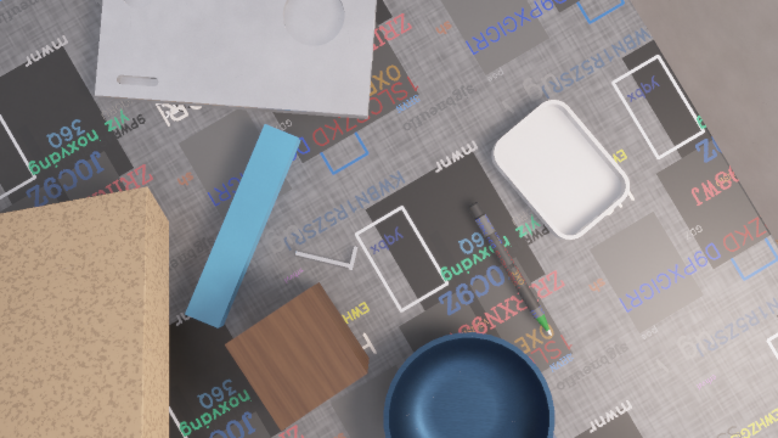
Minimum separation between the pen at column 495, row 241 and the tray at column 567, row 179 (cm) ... 2.2 cm
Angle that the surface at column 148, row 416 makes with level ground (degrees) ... 89 degrees
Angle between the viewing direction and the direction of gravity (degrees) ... 2 degrees
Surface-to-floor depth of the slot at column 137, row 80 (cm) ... 0.5 cm
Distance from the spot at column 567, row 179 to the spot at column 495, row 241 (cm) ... 5.8 cm
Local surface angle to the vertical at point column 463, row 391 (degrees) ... 90 degrees
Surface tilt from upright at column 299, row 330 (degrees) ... 90 degrees
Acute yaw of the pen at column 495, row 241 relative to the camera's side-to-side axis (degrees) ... 59 degrees
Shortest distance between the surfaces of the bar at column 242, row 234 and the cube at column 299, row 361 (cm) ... 1.2 cm
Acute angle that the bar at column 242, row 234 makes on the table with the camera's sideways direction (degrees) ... 68 degrees
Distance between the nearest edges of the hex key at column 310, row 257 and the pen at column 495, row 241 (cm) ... 6.8 cm
